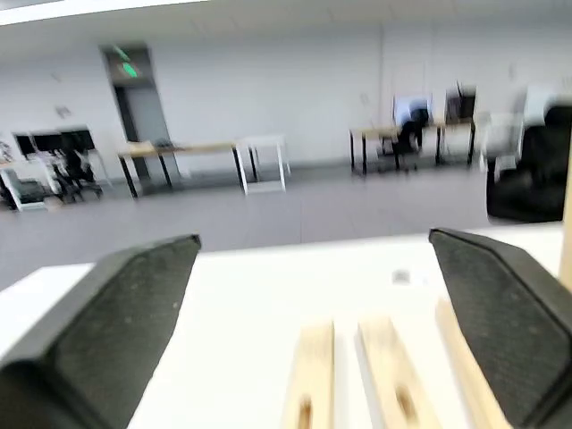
Prompt: Would you say the point at (x=53, y=406) lies more than 8 centimeters from where the camera is? (yes/no)
Response: No

Prompt: How far does the camera sit from the point at (x=167, y=264)? Use centimetres. Tell me briefly.
Response: Estimated at 7.8 centimeters.

Prompt: How long would a straight line from the point at (x=452, y=298) to the point at (x=469, y=410) be? Use centimetres. Tell me briefly.
Response: About 21.9 centimeters, straight-line.

Prompt: is the point at (x=432, y=232) closer than 6.7 centimeters to the camera
(yes/no)
Response: No

